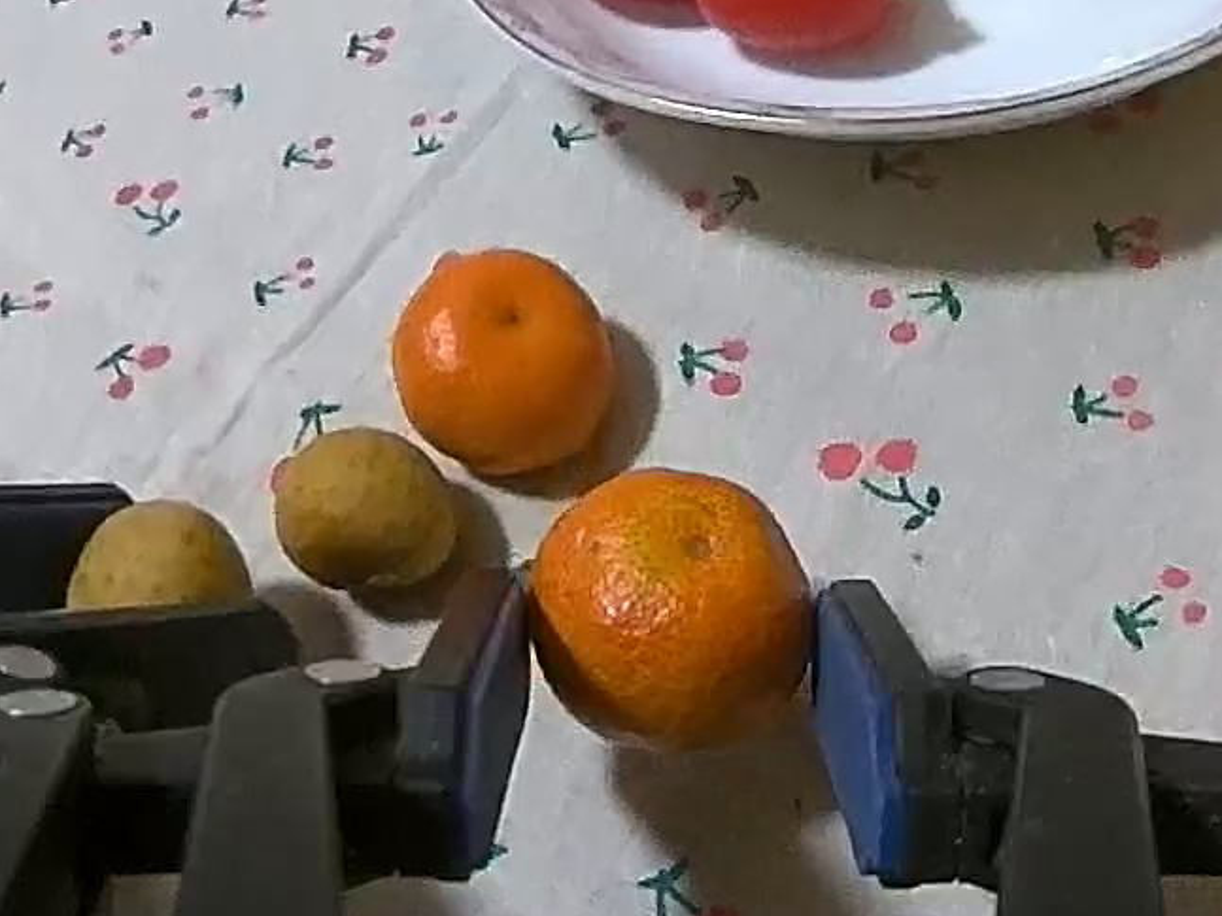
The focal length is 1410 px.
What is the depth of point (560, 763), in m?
0.18
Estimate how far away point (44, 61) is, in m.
0.32
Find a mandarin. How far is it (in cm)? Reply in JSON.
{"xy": [673, 609], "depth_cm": 13.8}
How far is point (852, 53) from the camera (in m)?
0.25
